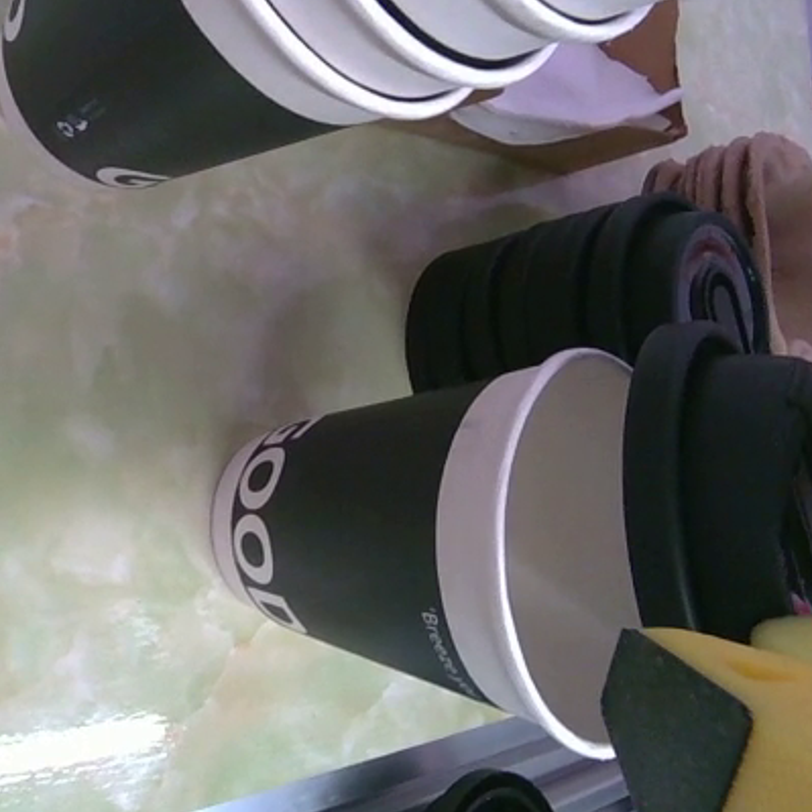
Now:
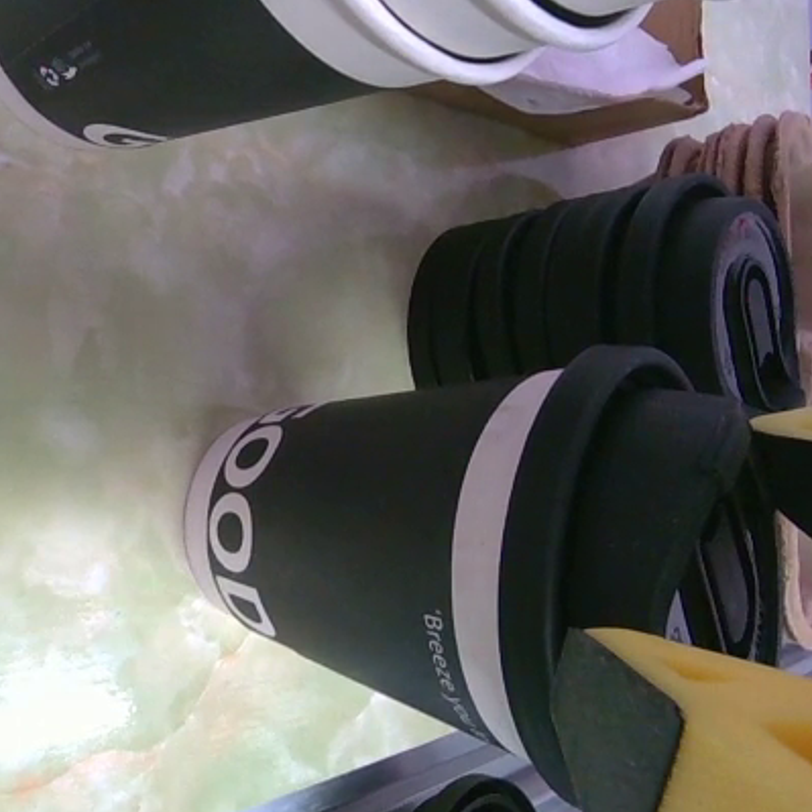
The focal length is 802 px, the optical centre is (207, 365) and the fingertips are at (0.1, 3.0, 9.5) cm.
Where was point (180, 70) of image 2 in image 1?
[170, 119]
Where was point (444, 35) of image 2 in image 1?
[379, 81]
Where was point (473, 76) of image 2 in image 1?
[407, 113]
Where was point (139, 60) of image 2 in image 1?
[137, 112]
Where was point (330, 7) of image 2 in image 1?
[281, 64]
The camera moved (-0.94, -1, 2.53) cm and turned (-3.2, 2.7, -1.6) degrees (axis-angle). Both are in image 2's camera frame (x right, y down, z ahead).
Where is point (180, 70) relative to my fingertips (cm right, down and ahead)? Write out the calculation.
Match in image 1: (170, 119)
Lens distortion: small
Without the rotation = (170, 119) rotated by (3.2, -2.7, 1.6) degrees = (139, 67)
Disparity in x = 139 - 180 = -41 px
Pixels from centre = 139 - 207 = -68 px
Depth = (focal length * move right - pixels from centre * move ahead) / disparity = (802 * (-0.94) - (-68) * 2.53) / (-41) = (-753.88 - (-172.04)) / (-41) = -581.84 / (-41) = 14.2 cm
Right of the camera = (x - centre x) * depth / focal length = (180 - 207) * 14.2 / 802 = -0.5 cm
Down from the camera = (y - centre y) * depth / focal length = (70 - 365) * 14.2 / 802 = -5.2 cm
From the fingertips = (right, down, depth) - fingertips = (-0.5, -5.2, 14.2) - (0.1, 3.0, 9.5) = (-0.6, -8.2, 4.7) cm
Between the fingers? no
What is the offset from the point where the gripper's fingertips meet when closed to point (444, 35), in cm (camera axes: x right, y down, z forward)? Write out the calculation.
Match in image 1: (379, 81)
Lens distortion: small
Without the rotation = (379, 81) rotated by (3.2, -2.7, 1.6) degrees = (352, 37)
Disparity in x = 352 - 444 = -92 px
Pixels from centre = 352 - 207 = 145 px
Depth = (focal length * move right - pixels from centre * move ahead) / disparity = (802 * (-0.94) - 145 * 2.53) / (-92) = (-753.88 - 366.85) / (-92) = -1120.73 / (-92) = 12.2 cm
Right of the camera = (x - centre x) * depth / focal length = (444 - 207) * 12.2 / 802 = 3.6 cm
Down from the camera = (y - centre y) * depth / focal length = (35 - 365) * 12.2 / 802 = -5.0 cm
From the fingertips = (right, down, depth) - fingertips = (3.6, -5.0, 12.2) - (0.1, 3.0, 9.5) = (3.5, -8.0, 2.7) cm
Between the fingers? no
